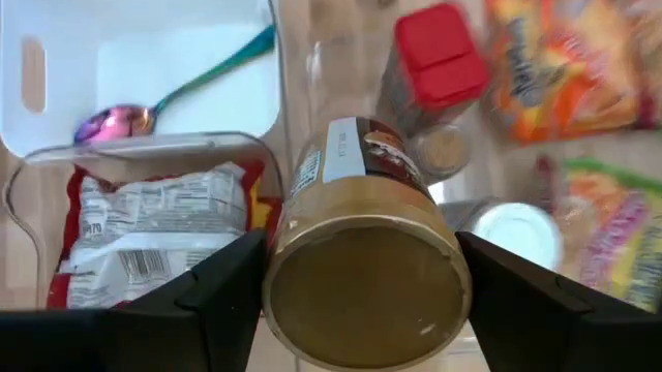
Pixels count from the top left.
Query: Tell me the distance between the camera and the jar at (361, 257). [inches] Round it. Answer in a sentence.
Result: Looking through the camera, the jar at (361, 257) is about 4in away.
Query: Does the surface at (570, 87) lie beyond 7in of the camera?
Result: Yes
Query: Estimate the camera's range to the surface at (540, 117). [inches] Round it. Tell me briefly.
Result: The surface at (540, 117) sits 10in from the camera.
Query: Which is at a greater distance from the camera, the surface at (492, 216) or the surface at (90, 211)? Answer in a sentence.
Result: Of the surface at (492, 216) and the surface at (90, 211), the one with the larger depth is the surface at (90, 211).
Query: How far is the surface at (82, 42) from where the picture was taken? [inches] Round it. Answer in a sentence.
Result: Seen from the camera, the surface at (82, 42) lies at a depth of 12in.
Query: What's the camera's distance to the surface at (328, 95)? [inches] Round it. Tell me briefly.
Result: The surface at (328, 95) lies at roughly 12in from the camera.
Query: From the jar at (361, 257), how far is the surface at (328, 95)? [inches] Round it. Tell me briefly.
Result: The jar at (361, 257) and the surface at (328, 95) are 9in apart.
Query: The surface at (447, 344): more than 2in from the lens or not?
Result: Yes
